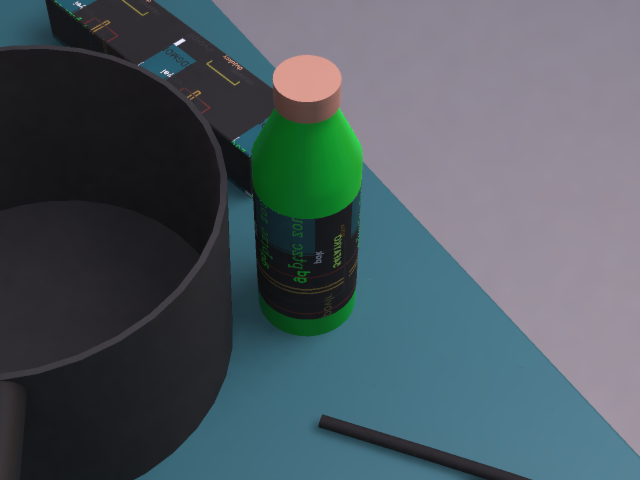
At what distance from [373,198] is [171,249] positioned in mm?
120

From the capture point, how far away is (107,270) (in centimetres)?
64.9

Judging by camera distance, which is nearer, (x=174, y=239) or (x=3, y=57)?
(x=3, y=57)

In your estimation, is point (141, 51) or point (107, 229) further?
point (141, 51)

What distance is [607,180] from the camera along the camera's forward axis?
6.361ft

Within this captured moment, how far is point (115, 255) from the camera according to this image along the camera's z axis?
656 millimetres

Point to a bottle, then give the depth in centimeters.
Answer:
(307, 201), 54.5 centimeters

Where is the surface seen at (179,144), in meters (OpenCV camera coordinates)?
(-0.071, -0.048, 0.604)

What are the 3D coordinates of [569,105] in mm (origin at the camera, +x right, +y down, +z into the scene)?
(427, -230, 2049)

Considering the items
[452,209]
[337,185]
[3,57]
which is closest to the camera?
[337,185]

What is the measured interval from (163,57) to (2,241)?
0.14 meters

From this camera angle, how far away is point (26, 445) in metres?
0.52

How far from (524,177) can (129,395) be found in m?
1.49

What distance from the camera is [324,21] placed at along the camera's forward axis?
2.18 meters

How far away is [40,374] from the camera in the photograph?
47.6cm

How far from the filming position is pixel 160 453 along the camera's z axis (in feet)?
1.88

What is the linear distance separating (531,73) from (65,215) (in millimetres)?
1540

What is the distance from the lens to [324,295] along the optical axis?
60.3cm
